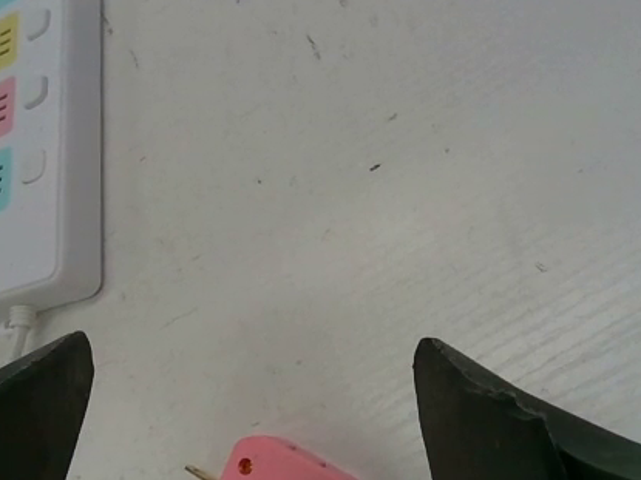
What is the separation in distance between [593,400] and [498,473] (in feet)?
0.36

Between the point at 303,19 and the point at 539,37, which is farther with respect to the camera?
the point at 303,19

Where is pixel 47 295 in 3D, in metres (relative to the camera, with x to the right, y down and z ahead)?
(-0.124, 0.025, 0.265)

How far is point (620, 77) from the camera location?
0.720 feet

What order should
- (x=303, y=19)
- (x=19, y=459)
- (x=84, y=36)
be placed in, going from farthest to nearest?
(x=84, y=36), (x=303, y=19), (x=19, y=459)

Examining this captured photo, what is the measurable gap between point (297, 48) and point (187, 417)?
0.17 m

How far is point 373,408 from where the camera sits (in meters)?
0.21

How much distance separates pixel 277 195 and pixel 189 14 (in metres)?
0.12

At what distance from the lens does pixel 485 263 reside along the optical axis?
216 mm

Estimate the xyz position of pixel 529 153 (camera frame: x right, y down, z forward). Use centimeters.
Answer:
(7.4, -3.0, 22.3)

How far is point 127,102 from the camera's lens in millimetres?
311

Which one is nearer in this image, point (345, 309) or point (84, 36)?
point (345, 309)

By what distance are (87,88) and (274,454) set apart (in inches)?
8.25

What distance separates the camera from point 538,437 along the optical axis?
0.09 metres

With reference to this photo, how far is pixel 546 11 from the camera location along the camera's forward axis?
0.783 feet

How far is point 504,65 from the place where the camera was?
0.24 metres

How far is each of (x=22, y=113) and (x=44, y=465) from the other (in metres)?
0.23

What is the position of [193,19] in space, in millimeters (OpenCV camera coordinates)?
(-65, -112, 311)

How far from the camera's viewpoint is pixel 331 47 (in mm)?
272

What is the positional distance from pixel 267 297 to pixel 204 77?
0.12 meters

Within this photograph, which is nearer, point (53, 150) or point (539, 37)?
point (539, 37)

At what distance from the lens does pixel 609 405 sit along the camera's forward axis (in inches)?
7.36

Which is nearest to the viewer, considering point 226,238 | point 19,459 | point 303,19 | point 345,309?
point 19,459
